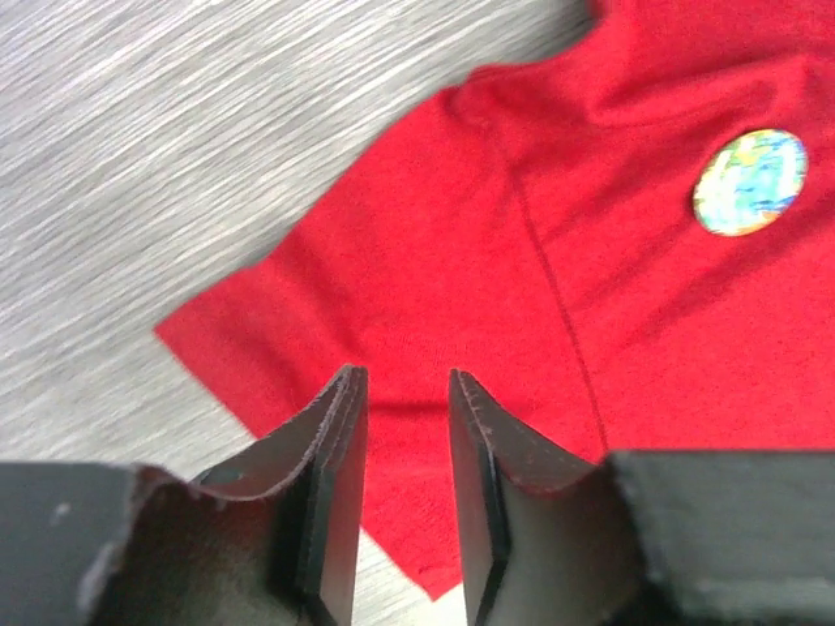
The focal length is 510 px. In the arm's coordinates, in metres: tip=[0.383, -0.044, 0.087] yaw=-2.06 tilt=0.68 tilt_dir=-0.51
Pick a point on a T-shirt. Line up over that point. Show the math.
T-shirt: at (514, 240)
Going straight down, the gripper lands at: (406, 325)
Error right in the picture ≈ 0.046 m
Error up in the picture ≈ 0.036 m
Picture right, in the arm's axes = (cos(yaw), sin(yaw)) = (cos(-2.06), sin(-2.06)) = (-0.470, -0.883)
Picture up, in the arm's axes = (-sin(yaw), cos(yaw)) = (0.883, -0.470)
Move = error right × picture right + error up × picture up = 0.046 × (-0.470, -0.883) + 0.036 × (0.883, -0.470) = (0.010, -0.058) m
Target = tip + move = (0.383, -0.044) + (0.010, -0.058) = (0.393, -0.102) m
Distance to move = √(0.010² + (-0.058)²) = 0.059 m
Lined up to begin with (within 0.02 m)? 0.059 ≥ 0.02, so no
